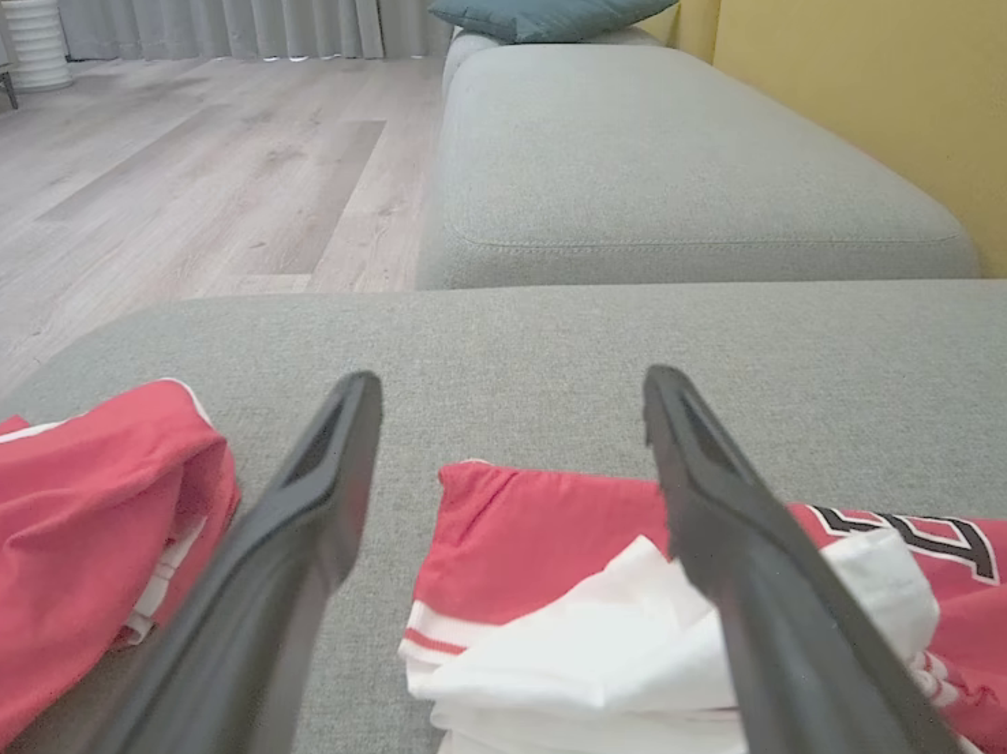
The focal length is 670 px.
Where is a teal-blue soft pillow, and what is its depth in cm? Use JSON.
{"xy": [560, 4], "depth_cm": 157.9}
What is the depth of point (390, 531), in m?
0.265
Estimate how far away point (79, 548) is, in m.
0.203
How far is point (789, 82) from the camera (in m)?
1.148
